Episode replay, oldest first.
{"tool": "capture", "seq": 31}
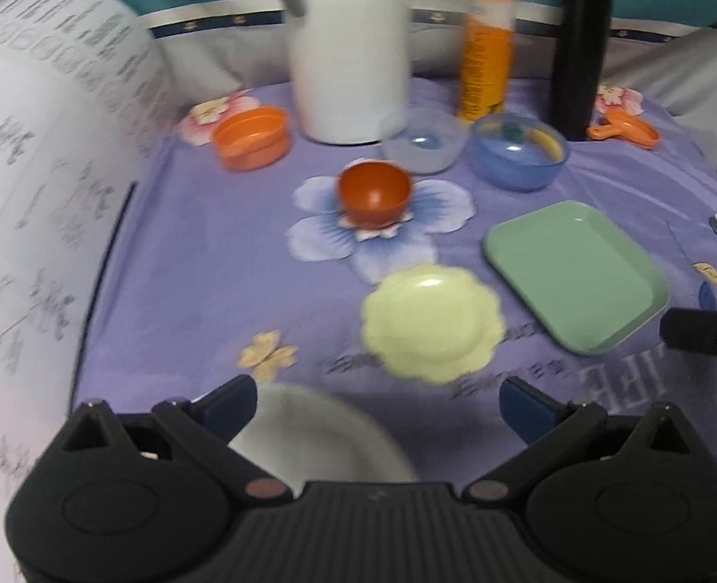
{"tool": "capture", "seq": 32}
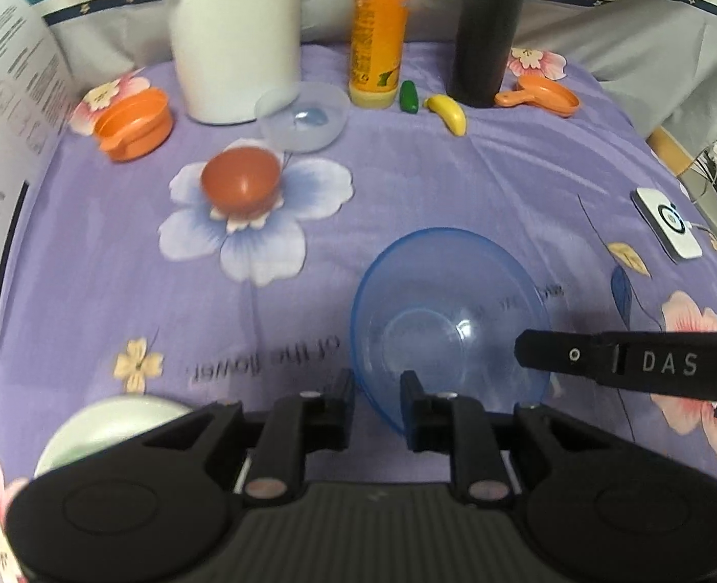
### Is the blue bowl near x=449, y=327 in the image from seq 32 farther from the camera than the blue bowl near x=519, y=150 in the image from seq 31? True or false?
False

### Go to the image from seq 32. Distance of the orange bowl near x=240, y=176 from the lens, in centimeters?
30.0

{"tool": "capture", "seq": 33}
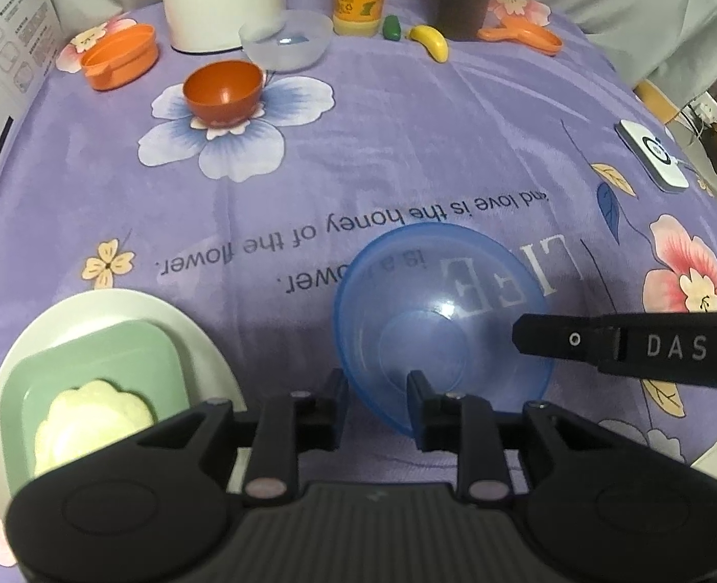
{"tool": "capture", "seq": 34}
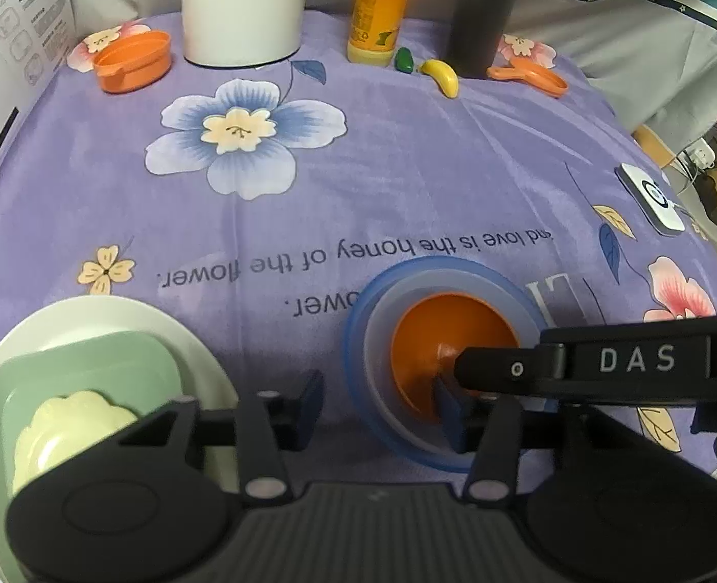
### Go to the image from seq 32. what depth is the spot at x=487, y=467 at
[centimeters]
6.7

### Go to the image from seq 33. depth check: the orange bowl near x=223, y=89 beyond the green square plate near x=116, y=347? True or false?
True

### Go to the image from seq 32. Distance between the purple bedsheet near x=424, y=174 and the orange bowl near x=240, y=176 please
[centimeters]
16.6

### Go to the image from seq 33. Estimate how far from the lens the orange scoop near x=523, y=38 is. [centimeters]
37.5

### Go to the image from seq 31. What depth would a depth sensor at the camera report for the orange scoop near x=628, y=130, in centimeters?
42.0

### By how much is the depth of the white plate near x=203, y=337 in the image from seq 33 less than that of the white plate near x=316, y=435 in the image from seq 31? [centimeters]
3.0

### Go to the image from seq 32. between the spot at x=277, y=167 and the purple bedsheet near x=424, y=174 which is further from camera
purple bedsheet near x=424, y=174

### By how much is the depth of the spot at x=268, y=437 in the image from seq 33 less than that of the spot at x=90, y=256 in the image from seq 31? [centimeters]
24.1

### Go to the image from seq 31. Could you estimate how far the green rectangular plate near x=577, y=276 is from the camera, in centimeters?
28.0

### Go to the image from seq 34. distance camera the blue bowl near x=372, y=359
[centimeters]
15.2

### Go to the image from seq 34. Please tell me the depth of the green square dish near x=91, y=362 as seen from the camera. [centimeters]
16.2

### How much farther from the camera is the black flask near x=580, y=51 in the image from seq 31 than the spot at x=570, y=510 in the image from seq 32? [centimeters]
27.3

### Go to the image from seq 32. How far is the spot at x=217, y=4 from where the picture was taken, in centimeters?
25.5

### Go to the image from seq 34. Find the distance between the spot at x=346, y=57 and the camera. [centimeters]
38.9

